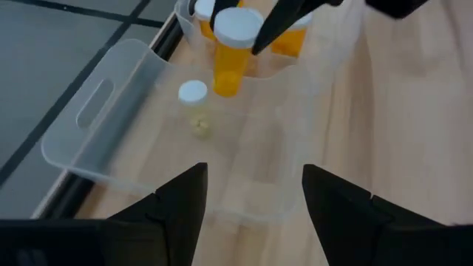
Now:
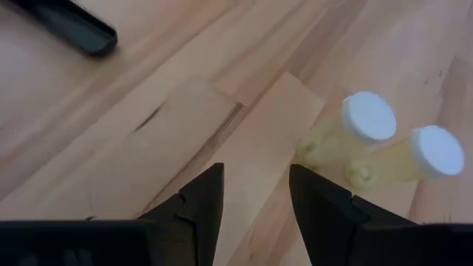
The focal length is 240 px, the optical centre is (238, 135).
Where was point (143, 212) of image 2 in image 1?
on the gripper
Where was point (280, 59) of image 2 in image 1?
out of view
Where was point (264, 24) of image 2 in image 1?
[301, 239]
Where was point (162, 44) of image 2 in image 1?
out of view
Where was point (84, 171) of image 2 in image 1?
out of view
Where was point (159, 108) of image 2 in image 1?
out of view
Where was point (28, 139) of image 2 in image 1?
out of view
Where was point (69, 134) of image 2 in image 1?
out of view
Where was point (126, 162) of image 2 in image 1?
out of view
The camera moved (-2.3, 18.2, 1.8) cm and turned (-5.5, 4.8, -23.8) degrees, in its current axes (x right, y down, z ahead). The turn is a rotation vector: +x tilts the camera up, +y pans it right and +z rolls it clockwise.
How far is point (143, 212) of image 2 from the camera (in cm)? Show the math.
Same point in image 1: it moves with the camera, so can't triangulate
Estimated depth ≈ 13.2 cm
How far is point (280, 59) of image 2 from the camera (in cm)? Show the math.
Same point in image 1: out of view, so can't triangulate
Estimated depth ≈ 19.8 cm
